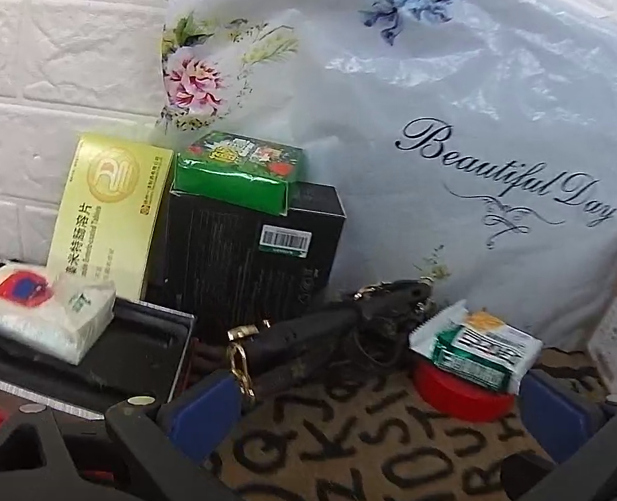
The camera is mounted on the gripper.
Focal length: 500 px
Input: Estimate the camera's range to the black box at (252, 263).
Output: Approx. 28.9 centimetres
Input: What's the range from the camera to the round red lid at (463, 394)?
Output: Approx. 28.5 centimetres
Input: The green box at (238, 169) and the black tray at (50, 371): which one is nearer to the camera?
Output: The black tray
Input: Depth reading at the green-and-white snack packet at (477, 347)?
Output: Approx. 28.9 centimetres
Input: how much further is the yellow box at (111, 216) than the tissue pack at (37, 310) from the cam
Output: Approx. 7.2 centimetres
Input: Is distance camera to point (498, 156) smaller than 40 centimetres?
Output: Yep
